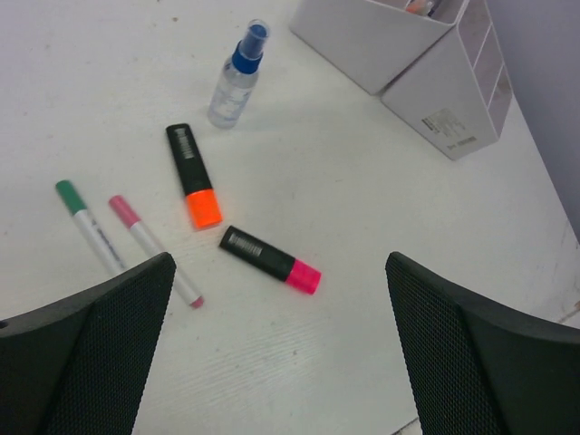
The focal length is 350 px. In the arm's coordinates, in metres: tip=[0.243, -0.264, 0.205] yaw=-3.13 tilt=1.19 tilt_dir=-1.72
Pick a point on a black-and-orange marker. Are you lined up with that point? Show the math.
Black-and-orange marker: at (198, 190)
Going straight down, the gripper lands at: (206, 310)
Gap right in the picture ~ -0.019 m
Gap up in the picture ~ 0.108 m
Picture right, in the arm's axes = (cos(yaw), sin(yaw)) = (cos(-3.13), sin(-3.13)) = (-1.000, -0.012)
Picture up, in the arm's axes = (-sin(yaw), cos(yaw)) = (0.012, -1.000)
Move = gap right * picture right + gap up * picture up = -0.019 * (-1.000, -0.012) + 0.108 * (0.012, -1.000) = (0.020, -0.108) m
Target = tip + move = (0.243, -0.264) + (0.020, -0.108) = (0.263, -0.372) m
Distance to move = sqrt(0.020**2 + (-0.108)**2) = 0.110 m
Lined up (within 0.02 m)? 0.110 >= 0.02, so no
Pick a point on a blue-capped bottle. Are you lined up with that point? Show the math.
Blue-capped bottle: at (238, 77)
Going straight down, the gripper lands at: (206, 310)
Gap right in the picture ~ -0.001 m
Gap up in the picture ~ 0.184 m
Picture right, in the arm's axes = (cos(yaw), sin(yaw)) = (cos(-3.13), sin(-3.13)) = (-1.000, -0.012)
Picture up, in the arm's axes = (-sin(yaw), cos(yaw)) = (0.012, -1.000)
Move = gap right * picture right + gap up * picture up = -0.001 * (-1.000, -0.012) + 0.184 * (0.012, -1.000) = (0.003, -0.184) m
Target = tip + move = (0.243, -0.264) + (0.003, -0.184) = (0.246, -0.448) m
Distance to move = sqrt(0.003**2 + (-0.184)**2) = 0.184 m
Lined up (within 0.02 m)? 0.184 >= 0.02, so no
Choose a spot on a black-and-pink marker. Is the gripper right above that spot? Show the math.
Black-and-pink marker: at (248, 248)
Going straight down, the gripper lands at: (206, 310)
Gap right in the picture ~ 0.034 m
Gap up in the picture ~ 0.058 m
Picture right, in the arm's axes = (cos(yaw), sin(yaw)) = (cos(-3.13), sin(-3.13)) = (-1.000, -0.012)
Picture up, in the arm's axes = (-sin(yaw), cos(yaw)) = (0.012, -1.000)
Move = gap right * picture right + gap up * picture up = 0.034 * (-1.000, -0.012) + 0.058 * (0.012, -1.000) = (-0.033, -0.058) m
Target = tip + move = (0.243, -0.264) + (-0.033, -0.058) = (0.210, -0.322) m
Distance to move = sqrt((-0.033)**2 + (-0.058)**2) = 0.067 m
Lined up (within 0.02 m)? 0.067 >= 0.02, so no
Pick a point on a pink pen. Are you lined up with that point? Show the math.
Pink pen: at (146, 239)
Going straight down, the gripper lands at: (206, 310)
Gap right in the picture ~ -0.057 m
Gap up in the picture ~ 0.059 m
Picture right, in the arm's axes = (cos(yaw), sin(yaw)) = (cos(-3.13), sin(-3.13)) = (-1.000, -0.012)
Picture up, in the arm's axes = (-sin(yaw), cos(yaw)) = (0.012, -1.000)
Move = gap right * picture right + gap up * picture up = -0.057 * (-1.000, -0.012) + 0.059 * (0.012, -1.000) = (0.058, -0.058) m
Target = tip + move = (0.243, -0.264) + (0.058, -0.058) = (0.301, -0.322) m
Distance to move = sqrt(0.058**2 + (-0.058)**2) = 0.082 m
Lined up (within 0.02 m)? 0.082 >= 0.02, so no
